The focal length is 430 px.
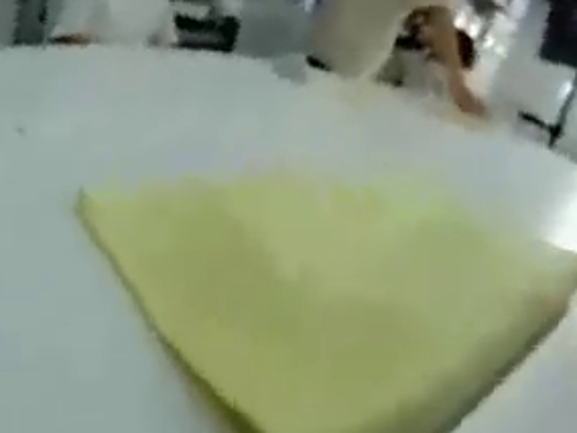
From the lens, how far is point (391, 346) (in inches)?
7.71

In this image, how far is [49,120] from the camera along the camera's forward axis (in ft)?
1.227

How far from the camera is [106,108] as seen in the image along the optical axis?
441 millimetres

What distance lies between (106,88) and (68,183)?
307 millimetres

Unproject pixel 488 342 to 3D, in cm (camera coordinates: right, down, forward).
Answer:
(11.3, 6.9, 21.9)

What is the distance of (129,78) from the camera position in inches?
23.54

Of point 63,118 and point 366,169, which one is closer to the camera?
point 63,118

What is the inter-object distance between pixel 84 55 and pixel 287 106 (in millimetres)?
425

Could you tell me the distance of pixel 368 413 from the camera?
155 mm

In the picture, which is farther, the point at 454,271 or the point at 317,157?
the point at 317,157

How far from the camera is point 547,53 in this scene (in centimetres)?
195.3

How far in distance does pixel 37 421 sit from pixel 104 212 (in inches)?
5.76

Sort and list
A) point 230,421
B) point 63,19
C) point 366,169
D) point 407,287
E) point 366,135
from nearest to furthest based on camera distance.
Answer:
point 230,421 < point 407,287 < point 366,169 < point 366,135 < point 63,19

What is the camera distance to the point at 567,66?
5.696 ft

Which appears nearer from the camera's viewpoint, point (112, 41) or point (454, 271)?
point (454, 271)

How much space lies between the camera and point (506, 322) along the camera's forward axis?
244 mm

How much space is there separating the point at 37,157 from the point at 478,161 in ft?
2.231

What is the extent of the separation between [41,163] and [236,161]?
0.549 feet

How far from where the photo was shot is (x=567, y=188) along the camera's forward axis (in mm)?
852

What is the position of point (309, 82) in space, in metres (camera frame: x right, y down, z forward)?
(0.043, -0.312, 0.972)

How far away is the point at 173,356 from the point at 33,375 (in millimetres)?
59

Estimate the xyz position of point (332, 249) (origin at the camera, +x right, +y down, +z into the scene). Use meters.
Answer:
(0.027, 0.020, 0.267)

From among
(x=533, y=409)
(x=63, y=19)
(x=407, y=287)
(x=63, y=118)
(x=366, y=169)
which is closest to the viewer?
(x=533, y=409)
